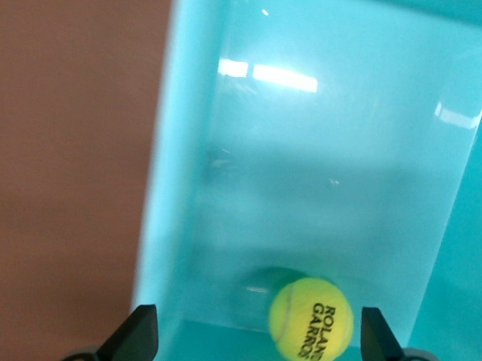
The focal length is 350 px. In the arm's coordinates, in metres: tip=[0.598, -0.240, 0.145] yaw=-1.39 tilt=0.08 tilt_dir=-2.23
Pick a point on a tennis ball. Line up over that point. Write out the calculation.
Tennis ball: at (311, 320)
Going straight down, the gripper lands at: (262, 230)
Gap right in the picture ≈ 0.037 m
Gap up in the picture ≈ -0.061 m
Picture right, in the arm's axes = (cos(yaw), sin(yaw)) = (cos(-1.39), sin(-1.39)) = (0.180, -0.984)
Picture up, in the arm's axes = (-sin(yaw), cos(yaw)) = (0.984, 0.180)
Move = gap right × picture right + gap up × picture up = 0.037 × (0.180, -0.984) + (-0.061) × (0.984, 0.180) = (-0.053, -0.047) m
Goal = tip + move = (0.598, -0.240) + (-0.053, -0.047) = (0.545, -0.287) m
Distance to move = √((-0.053)² + (-0.047)²) = 0.071 m
Lined up already (within 0.02 m)? 0.071 ≥ 0.02, so no
